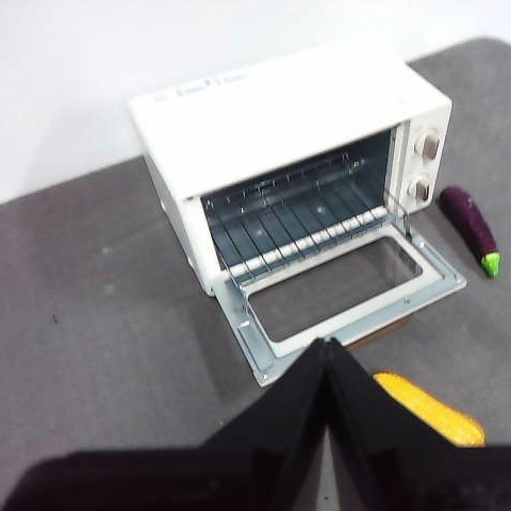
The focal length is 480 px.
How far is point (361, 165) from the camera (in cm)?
73.6
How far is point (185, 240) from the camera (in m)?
0.594
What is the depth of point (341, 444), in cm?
10.0
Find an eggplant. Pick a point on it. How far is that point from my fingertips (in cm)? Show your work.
Where the fingertips would meet: pixel (329, 372), depth ≈ 12.3 cm
Eggplant: pixel (458, 204), depth ≈ 71.6 cm
Ahead = object depth − fingertip depth = 71.6 − 12.3 = 59.3 cm
Right of the fingertips ≈ 19.6 cm
Down from the fingertips ≈ -10.6 cm
Total distance = √(ahead² + right² + down²) = √(59.3² + 19.6² + (-10.6)²) = 63.3 cm
